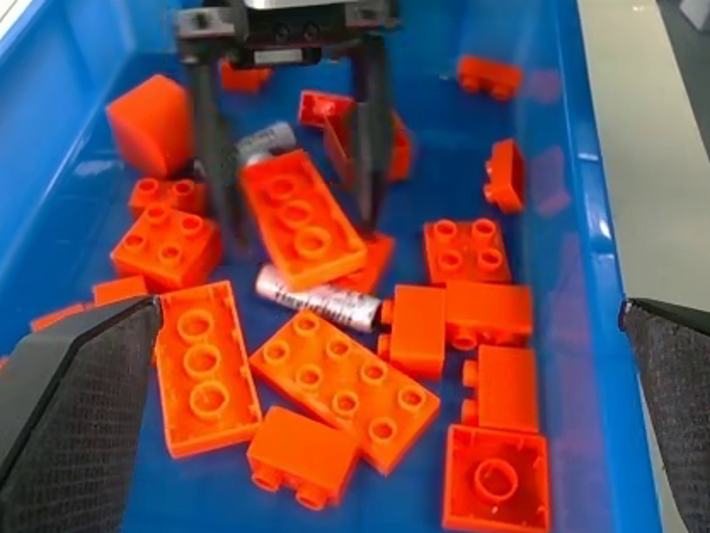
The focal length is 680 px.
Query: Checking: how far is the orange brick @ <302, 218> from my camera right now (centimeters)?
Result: 24.3 centimetres
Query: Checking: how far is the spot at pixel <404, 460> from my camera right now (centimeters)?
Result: 20.7 centimetres
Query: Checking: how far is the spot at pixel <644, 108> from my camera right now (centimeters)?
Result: 31.4 centimetres
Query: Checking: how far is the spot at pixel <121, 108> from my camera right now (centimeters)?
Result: 27.1 centimetres
